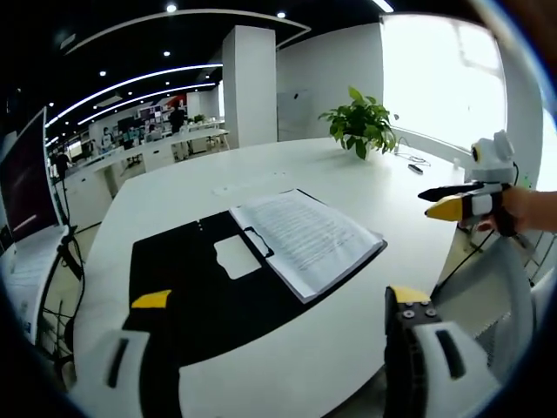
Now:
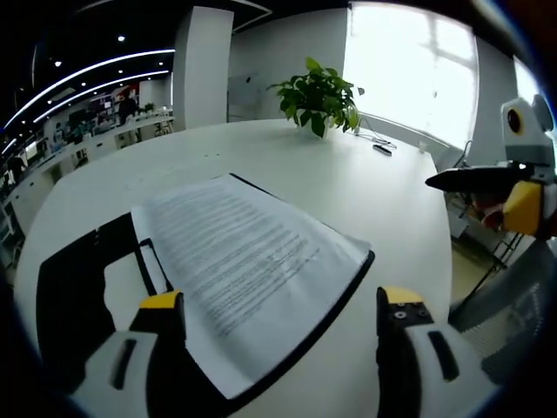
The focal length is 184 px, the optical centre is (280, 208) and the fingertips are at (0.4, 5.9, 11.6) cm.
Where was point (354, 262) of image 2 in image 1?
[372, 243]
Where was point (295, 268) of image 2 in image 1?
[340, 242]
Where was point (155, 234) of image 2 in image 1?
[255, 224]
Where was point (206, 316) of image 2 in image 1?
[294, 262]
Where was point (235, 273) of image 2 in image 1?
[309, 243]
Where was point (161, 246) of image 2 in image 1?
[262, 231]
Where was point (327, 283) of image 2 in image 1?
[356, 251]
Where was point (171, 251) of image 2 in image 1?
[270, 233]
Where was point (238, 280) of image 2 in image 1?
[311, 246]
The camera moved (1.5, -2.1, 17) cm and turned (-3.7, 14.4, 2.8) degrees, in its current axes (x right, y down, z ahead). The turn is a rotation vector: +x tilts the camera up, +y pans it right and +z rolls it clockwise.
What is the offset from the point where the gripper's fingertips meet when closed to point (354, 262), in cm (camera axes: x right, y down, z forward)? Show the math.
Same point in image 1: (372, 243)
Lens distortion: small
Corrected for the turn = (372, 243) rotated by (3.7, -14.4, -2.8) degrees = (320, 225)
Parallax in y = 225 − 262 = -37 px
Pixels from centre = 225 − 208 = 17 px
Depth = (focal length × move down − pixels from centre × move ahead) ÷ parallax = (184 × (-2.1) − 17 × 17) ÷ (-37) = (-386.4 − 289) ÷ (-37) = -675.4 ÷ (-37) = 18.3 cm
Right of the camera ≈ 8.1 cm
Down from the camera ≈ 5.9 cm
From the fingertips = (right, down, depth) − fingertips = (8.1, 5.9, 18.3) − (0.4, 5.9, 11.6) = (7.7, 0.0, 6.7) cm
Between the fingers? no
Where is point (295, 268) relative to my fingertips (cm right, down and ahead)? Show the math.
Same point in image 1: (340, 242)
Lens distortion: small
Corrected for the turn = (340, 242) rotated by (3.7, -14.4, -2.8) degrees = (293, 227)
Parallax in y = 227 − 268 = -41 px
Pixels from centre = 227 − 208 = 19 px
Depth = (focal length × move down − pixels from centre × move ahead) ÷ parallax = (184 × (-2.1) − 19 × 17) ÷ (-41) = (-386.4 − 323) ÷ (-41) = -709.4 ÷ (-41) = 17.3 cm
Right of the camera ≈ 1.4 cm
Down from the camera ≈ 5.8 cm
From the fingertips = (right, down, depth) − fingertips = (1.4, 5.8, 17.3) − (0.4, 5.9, 11.6) = (1.0, -0.1, 5.7) cm
Between the fingers? no
